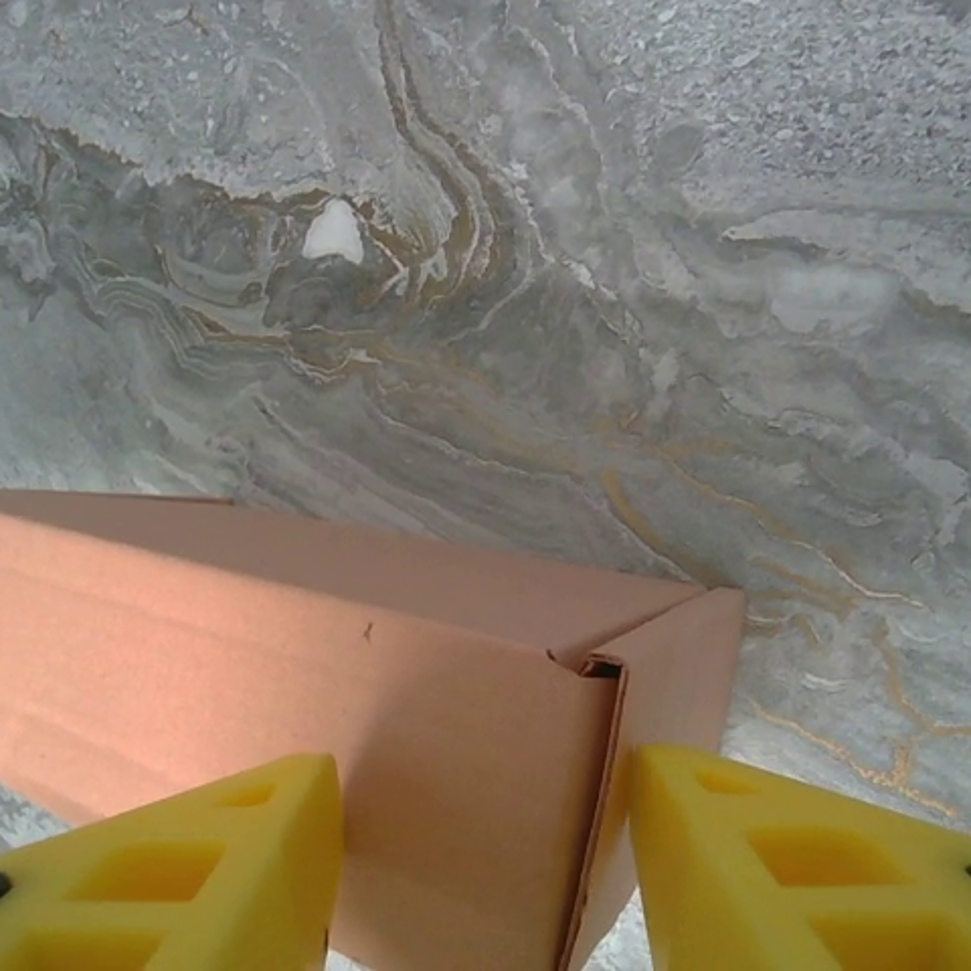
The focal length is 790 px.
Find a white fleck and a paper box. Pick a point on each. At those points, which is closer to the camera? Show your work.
White fleck: pixel (332, 233), depth ≈ 22.7 cm
Paper box: pixel (112, 652), depth ≈ 11.6 cm
Comparison: 11.6 < 22.7
Closer to the camera: paper box
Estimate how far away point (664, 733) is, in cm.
10.8
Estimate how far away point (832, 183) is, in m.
0.169
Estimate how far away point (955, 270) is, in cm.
15.8
